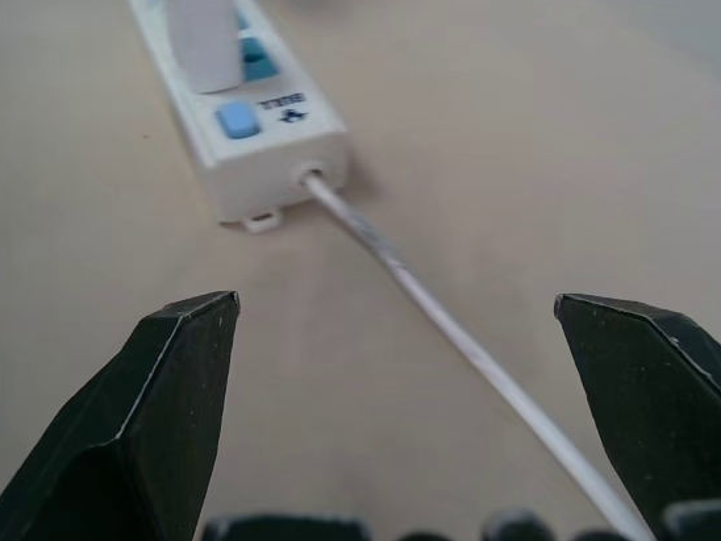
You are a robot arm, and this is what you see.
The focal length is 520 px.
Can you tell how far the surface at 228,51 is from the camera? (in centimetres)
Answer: 19.9 centimetres
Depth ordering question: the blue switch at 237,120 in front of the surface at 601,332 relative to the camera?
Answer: No
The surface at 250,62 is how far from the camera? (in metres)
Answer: 0.222 metres
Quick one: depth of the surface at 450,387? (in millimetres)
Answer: 177 millimetres
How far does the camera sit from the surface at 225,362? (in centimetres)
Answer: 9.6 centimetres
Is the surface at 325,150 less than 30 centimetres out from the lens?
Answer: Yes
